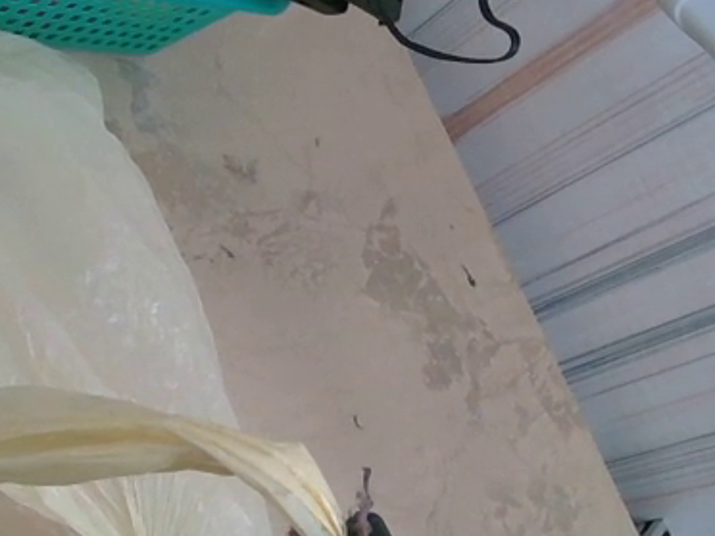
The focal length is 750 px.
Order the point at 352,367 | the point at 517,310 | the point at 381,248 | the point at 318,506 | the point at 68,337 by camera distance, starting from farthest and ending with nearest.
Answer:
the point at 517,310 > the point at 381,248 > the point at 352,367 > the point at 68,337 > the point at 318,506

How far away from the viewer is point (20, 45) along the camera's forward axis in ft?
1.25

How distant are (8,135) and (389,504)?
12.97 inches

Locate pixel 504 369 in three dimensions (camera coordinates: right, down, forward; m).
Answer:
(0.133, 0.093, 0.682)

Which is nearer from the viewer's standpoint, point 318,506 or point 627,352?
point 318,506

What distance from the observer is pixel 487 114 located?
0.83m

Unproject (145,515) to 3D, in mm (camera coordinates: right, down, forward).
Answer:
(-96, 112, 330)

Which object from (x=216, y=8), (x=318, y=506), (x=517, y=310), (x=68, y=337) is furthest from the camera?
(x=517, y=310)

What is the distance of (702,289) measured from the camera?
0.73 meters

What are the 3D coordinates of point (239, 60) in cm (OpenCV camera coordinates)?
(-9.3, -16.2, 59.0)

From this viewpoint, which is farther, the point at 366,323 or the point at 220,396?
the point at 366,323

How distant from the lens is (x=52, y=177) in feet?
1.16

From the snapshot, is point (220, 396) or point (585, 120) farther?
point (585, 120)

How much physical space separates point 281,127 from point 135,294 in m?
0.26

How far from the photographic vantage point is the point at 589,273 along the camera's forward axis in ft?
2.58

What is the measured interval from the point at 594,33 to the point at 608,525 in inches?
18.64

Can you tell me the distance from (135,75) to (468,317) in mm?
348

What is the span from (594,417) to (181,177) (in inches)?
20.97

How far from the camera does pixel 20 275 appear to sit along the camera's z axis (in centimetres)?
33.1

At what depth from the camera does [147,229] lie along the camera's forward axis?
38.0 cm

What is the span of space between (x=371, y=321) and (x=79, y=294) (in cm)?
26.8

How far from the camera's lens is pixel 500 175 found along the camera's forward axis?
2.716 feet

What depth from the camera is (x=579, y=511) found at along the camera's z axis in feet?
2.21
